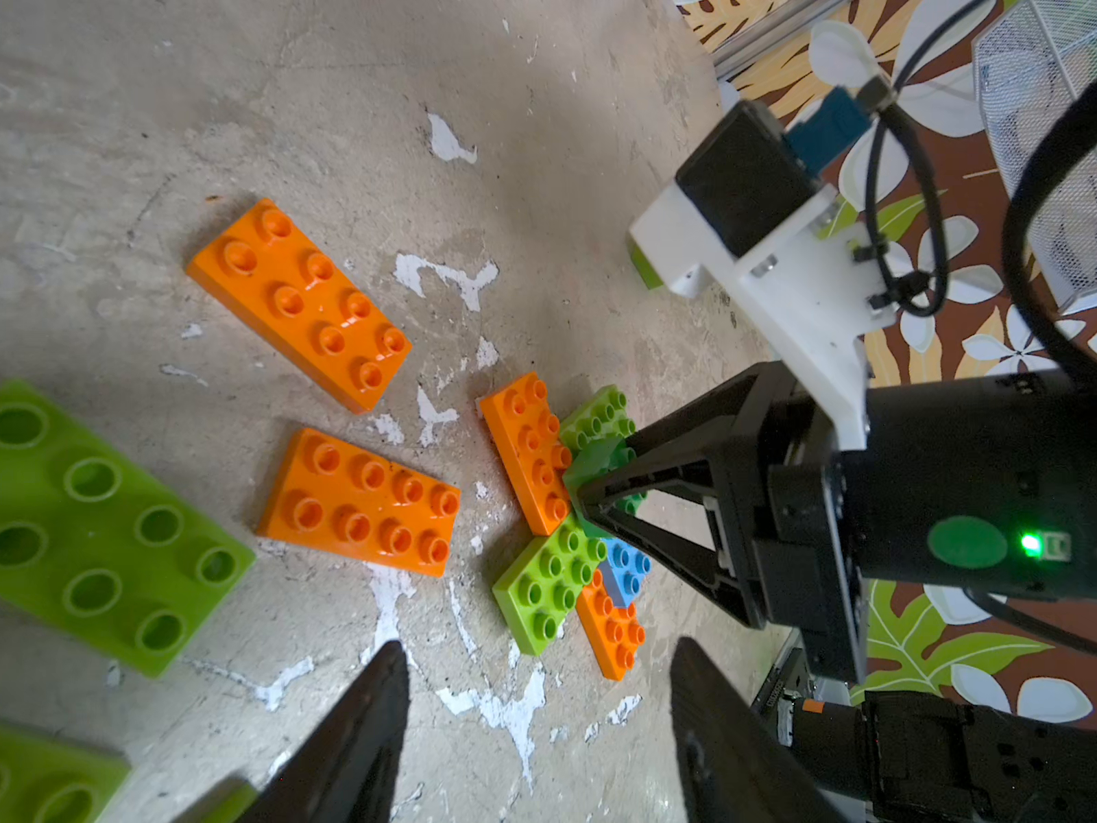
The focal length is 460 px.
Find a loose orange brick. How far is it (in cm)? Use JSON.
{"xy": [359, 499], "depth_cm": 15.1}
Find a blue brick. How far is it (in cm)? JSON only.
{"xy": [627, 570], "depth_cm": 24.7}
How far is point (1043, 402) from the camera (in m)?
0.117
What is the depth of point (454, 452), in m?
0.196
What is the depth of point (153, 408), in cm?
12.2
